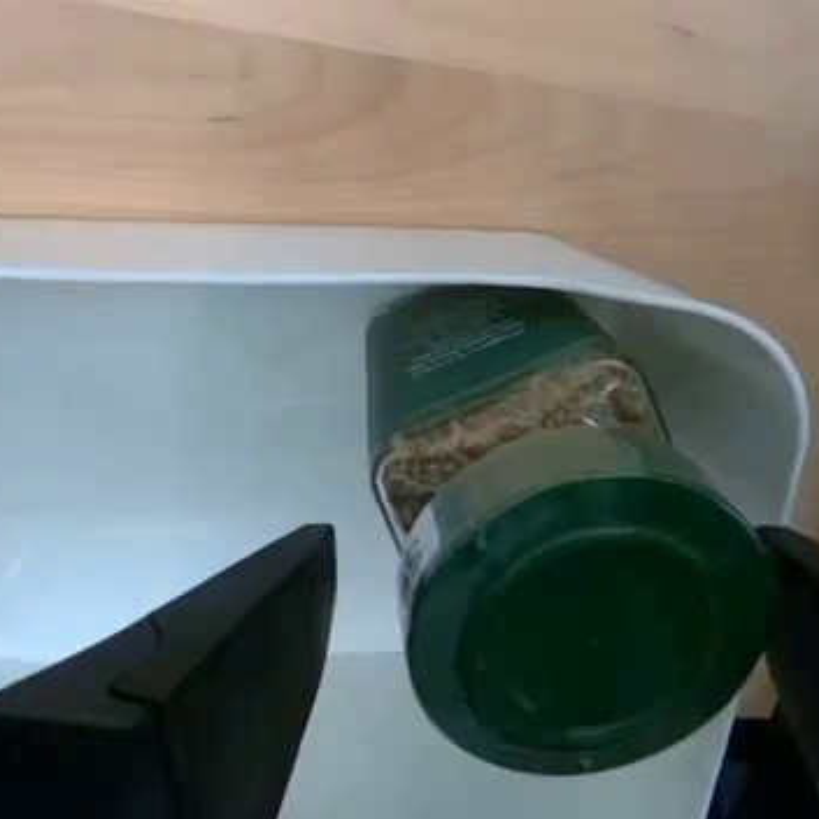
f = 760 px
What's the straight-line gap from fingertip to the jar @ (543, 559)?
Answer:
Around 0.9 inches to the jar @ (543, 559).
